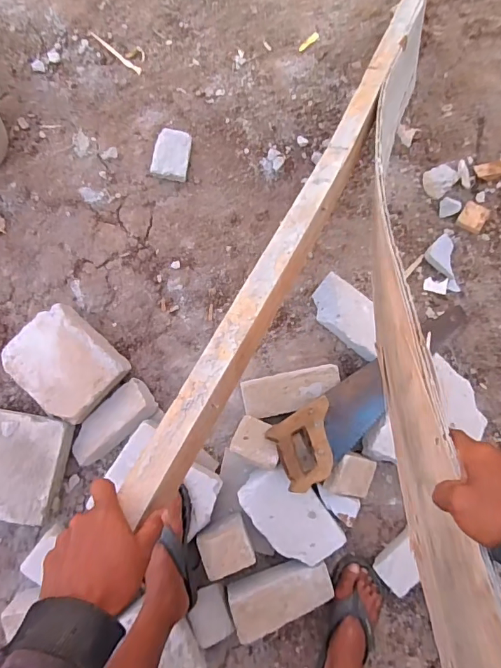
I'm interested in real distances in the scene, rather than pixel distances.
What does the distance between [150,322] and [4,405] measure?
358mm

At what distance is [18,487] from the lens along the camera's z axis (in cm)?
86.9

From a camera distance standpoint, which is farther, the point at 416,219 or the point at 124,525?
the point at 416,219

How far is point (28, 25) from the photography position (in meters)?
1.026

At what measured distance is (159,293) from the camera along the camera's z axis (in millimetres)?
986

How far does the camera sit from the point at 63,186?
0.989 metres

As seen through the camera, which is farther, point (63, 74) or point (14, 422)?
point (63, 74)

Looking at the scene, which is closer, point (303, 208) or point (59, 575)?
point (59, 575)

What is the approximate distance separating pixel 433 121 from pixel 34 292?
99.6 cm

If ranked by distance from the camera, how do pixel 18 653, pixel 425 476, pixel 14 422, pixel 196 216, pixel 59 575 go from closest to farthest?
pixel 18 653, pixel 59 575, pixel 425 476, pixel 14 422, pixel 196 216

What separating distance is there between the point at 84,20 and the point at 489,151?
38.69 inches

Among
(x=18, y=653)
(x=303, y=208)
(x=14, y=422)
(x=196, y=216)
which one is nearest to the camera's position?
(x=18, y=653)

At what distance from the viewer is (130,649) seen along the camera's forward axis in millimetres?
629

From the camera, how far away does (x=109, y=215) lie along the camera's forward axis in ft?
3.240

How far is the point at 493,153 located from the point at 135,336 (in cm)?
93.0

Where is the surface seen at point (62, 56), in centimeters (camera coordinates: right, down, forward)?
(-42.5, -62.8, 103.7)

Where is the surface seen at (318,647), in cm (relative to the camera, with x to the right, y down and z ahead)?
(13.8, 63.3, 92.6)

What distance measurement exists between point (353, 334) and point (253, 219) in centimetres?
34.6

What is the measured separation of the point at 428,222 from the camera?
3.521 ft

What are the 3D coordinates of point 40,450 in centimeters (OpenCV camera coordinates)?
(-40.6, 22.4, 88.5)

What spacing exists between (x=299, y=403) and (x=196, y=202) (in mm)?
498

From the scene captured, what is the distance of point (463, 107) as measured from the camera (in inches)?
42.97

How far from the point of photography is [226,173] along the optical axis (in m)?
1.056
